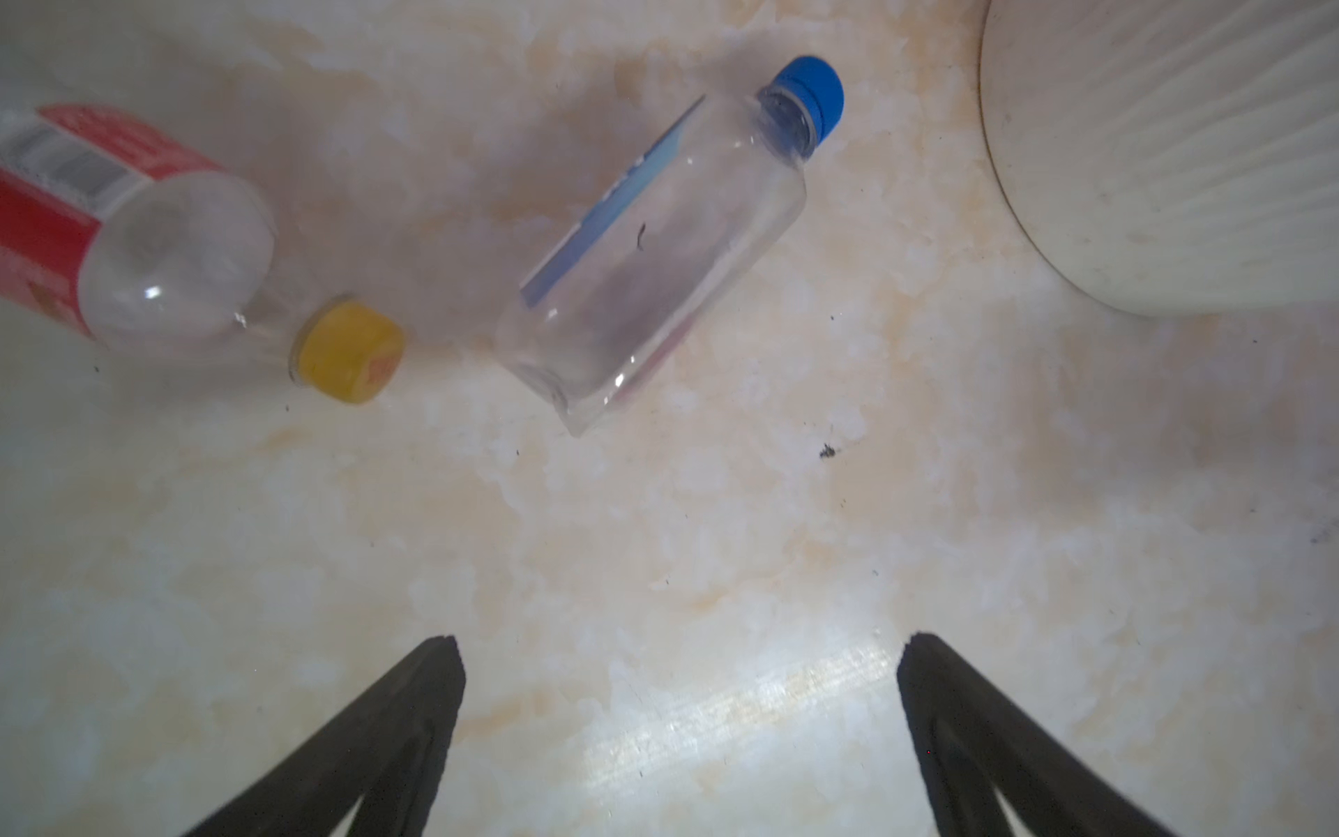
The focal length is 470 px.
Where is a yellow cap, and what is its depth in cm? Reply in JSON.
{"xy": [351, 350], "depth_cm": 14.4}
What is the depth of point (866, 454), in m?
0.224
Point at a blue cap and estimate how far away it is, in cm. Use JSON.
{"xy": [806, 79], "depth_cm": 17.6}
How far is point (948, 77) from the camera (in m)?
0.233
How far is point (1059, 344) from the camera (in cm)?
24.5
